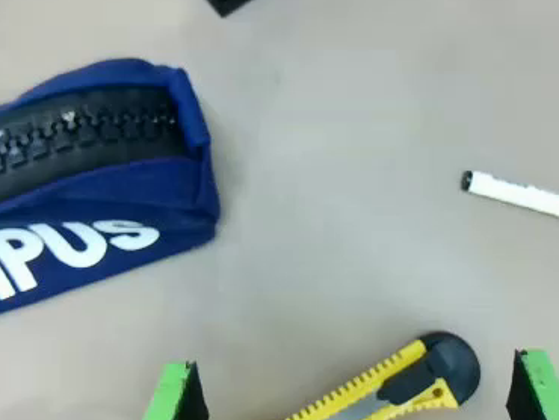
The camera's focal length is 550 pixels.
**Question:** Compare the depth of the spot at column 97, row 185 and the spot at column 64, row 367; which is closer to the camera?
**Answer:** spot at column 97, row 185

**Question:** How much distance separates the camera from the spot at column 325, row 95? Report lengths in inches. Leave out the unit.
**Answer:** 10.1

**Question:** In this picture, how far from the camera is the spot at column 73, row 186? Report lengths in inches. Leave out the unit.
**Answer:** 6.7

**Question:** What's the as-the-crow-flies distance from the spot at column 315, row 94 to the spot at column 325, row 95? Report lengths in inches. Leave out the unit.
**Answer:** 0.2

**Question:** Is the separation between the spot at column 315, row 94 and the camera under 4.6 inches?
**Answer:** no

